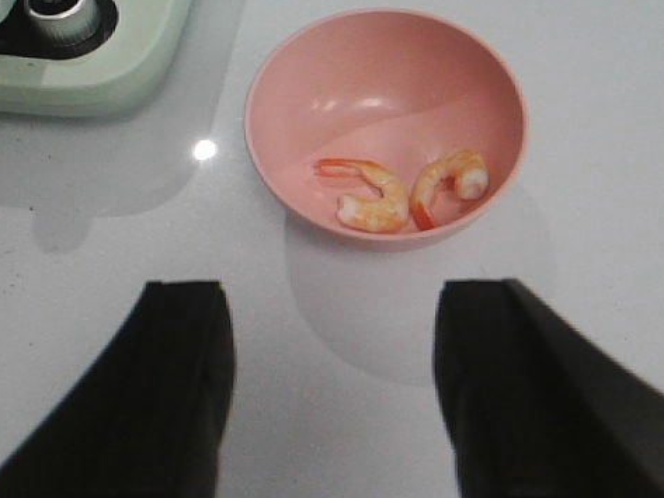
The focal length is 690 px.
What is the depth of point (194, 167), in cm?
37.9
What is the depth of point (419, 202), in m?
0.346
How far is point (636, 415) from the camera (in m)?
0.073
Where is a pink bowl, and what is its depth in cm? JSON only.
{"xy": [397, 89], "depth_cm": 37.9}
